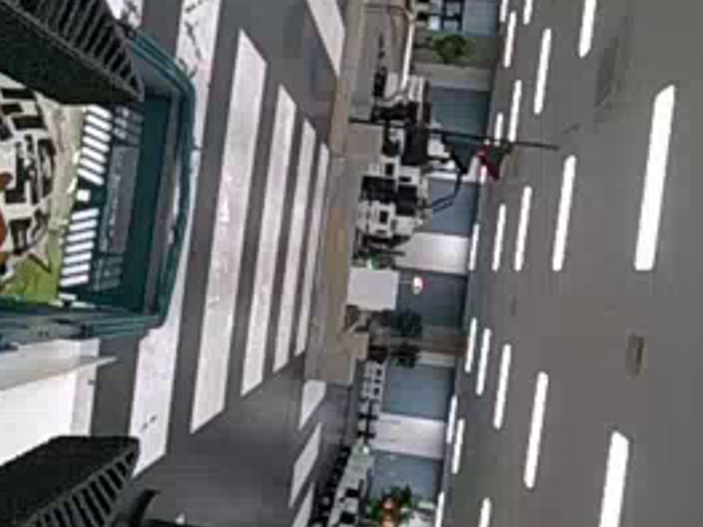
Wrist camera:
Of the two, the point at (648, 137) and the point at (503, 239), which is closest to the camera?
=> The point at (648, 137).
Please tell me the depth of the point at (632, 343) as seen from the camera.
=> 4.00 metres.
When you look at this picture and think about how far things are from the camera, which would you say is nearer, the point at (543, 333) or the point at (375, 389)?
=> The point at (543, 333).
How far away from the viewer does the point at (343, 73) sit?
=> 6.48 metres.
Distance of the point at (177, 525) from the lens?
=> 2.71 metres.
